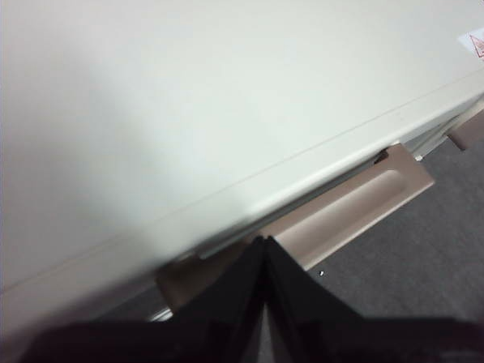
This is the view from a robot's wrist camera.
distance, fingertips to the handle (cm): 5.5
